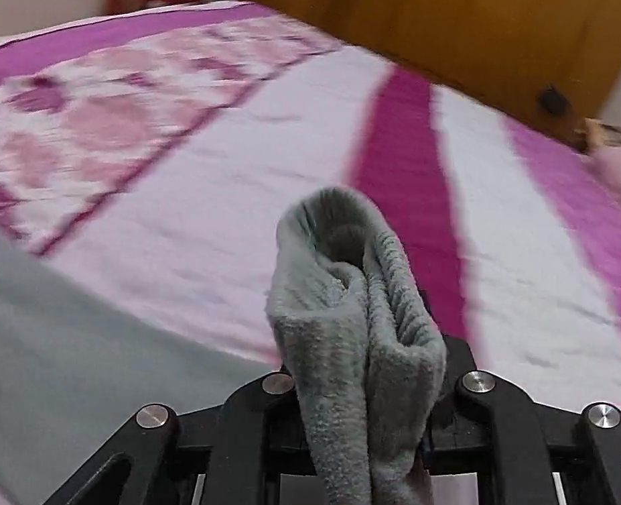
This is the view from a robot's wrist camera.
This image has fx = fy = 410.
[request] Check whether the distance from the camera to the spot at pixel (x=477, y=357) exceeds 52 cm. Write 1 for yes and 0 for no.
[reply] 0
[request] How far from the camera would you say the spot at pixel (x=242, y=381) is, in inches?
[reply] About 10.7 in.
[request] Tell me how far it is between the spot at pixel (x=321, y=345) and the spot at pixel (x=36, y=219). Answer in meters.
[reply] About 0.338 m.
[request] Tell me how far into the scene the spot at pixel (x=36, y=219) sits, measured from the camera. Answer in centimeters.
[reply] About 30.2 cm.
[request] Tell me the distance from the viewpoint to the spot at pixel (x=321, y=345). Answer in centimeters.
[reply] About 7.0 cm.
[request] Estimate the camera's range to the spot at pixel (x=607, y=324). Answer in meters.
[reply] About 0.479 m.
